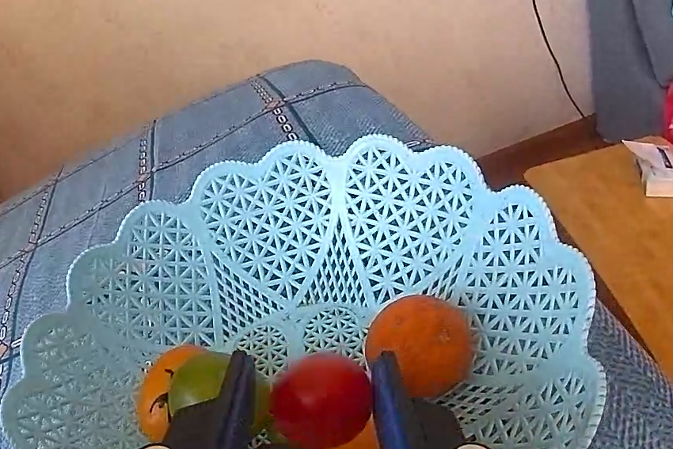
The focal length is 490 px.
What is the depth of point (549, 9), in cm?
111.1
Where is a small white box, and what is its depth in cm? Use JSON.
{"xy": [663, 178], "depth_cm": 73.2}
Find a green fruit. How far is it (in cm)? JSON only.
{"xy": [197, 382], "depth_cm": 14.8}
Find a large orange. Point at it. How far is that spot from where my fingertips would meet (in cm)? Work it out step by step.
Where the fingertips would meet: at (313, 379), depth ≈ 12.9 cm
Large orange: at (426, 332), depth ≈ 16.1 cm
Forward = object depth - fingertip depth = 16.1 - 12.9 = 3.2 cm
Right of the fingertips ≈ 3.9 cm
Down from the fingertips ≈ -0.7 cm
Straight-line distance = √(forward² + right² + down²) = √(3.2² + 3.9² + (-0.7)²) = 5.1 cm
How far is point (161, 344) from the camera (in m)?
0.219
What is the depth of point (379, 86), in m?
1.166
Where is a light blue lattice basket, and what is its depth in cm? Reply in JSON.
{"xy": [281, 256], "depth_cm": 24.0}
